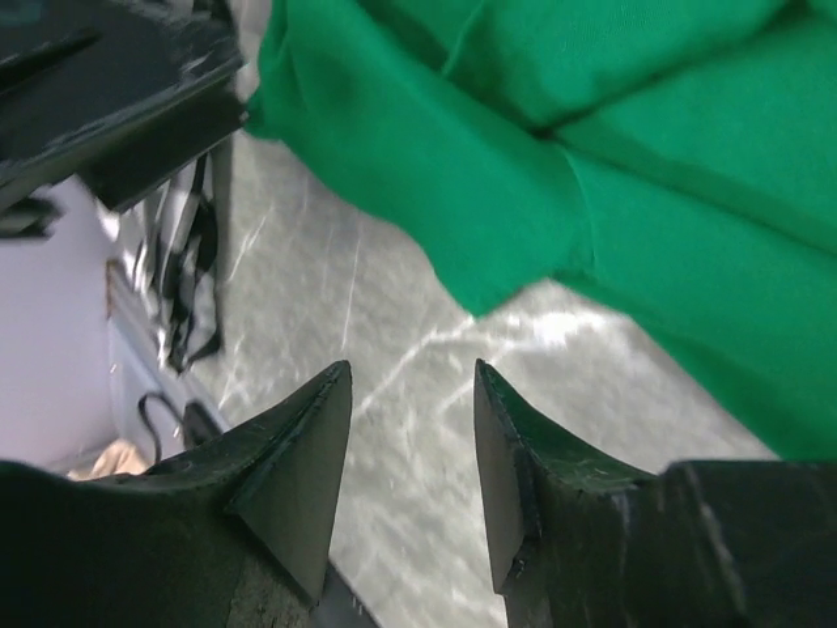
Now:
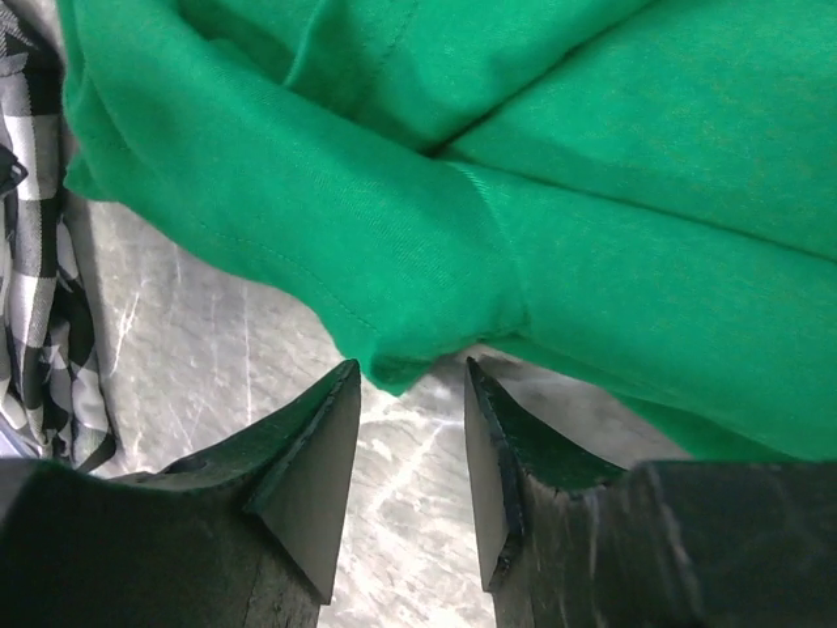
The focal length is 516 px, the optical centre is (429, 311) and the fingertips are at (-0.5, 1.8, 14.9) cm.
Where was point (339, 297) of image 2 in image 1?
[448, 235]
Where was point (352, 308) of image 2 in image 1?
[457, 244]
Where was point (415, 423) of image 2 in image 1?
[487, 344]
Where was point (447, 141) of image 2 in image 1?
[552, 128]
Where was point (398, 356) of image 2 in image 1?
[488, 285]
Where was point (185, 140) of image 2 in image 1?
[354, 106]
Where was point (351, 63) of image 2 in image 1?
[487, 60]
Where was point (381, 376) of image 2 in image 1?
[467, 301]
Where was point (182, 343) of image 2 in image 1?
[296, 262]
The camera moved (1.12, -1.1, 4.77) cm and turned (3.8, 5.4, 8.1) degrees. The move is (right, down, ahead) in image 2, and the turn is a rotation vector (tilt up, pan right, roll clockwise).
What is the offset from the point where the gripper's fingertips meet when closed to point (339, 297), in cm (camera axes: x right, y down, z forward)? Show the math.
In image 1: (448, 235)
Lens distortion: small
Without the rotation = (448, 235) rotated by (-3.8, -5.4, -8.1) degrees = (391, 271)
Shift in x = 391 - 339 = 52 px
Pixels from centre = 391 - 429 = -38 px
Depth = (focal length * move right - pixels from centre * move ahead) / shift = (516 * 1.12 - (-38) * 4.77) / 52 = (577.92 - (-181.26)) / 52 = 759.18 / 52 = 14.6 cm
Right of the camera = (x - centre x) * depth / focal length = (339 - 429) * 14.6 / 516 = -2.5 cm
Down from the camera = (y - centre y) * depth / focal length = (297 - 311) * 14.6 / 516 = -0.4 cm
Offset = (right, down, depth) - fingertips = (-2.5, -0.4, 14.6) - (-0.5, 1.8, 14.9) = (-2.0, -2.2, -0.3) cm
Between the fingers? maybe
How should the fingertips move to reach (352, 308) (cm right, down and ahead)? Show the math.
In image 1: (457, 244)
Lens distortion: small
Without the rotation = (457, 244) rotated by (-3.8, -5.4, -8.1) degrees = (401, 279)
Shift in x = 401 - 352 = 49 px
Pixels from centre = 401 - 429 = -28 px
Depth = (focal length * move right - pixels from centre * move ahead) / shift = (516 * 1.12 - (-28) * 4.77) / 49 = (577.92 - (-133.56)) / 49 = 711.48 / 49 = 14.5 cm
Right of the camera = (x - centre x) * depth / focal length = (352 - 429) * 14.5 / 516 = -2.2 cm
Down from the camera = (y - centre y) * depth / focal length = (308 - 311) * 14.5 / 516 = -0.1 cm
Offset = (right, down, depth) - fingertips = (-2.2, -0.1, 14.5) - (-0.5, 1.8, 14.9) = (-1.7, -1.9, -0.4) cm
Between the fingers? maybe
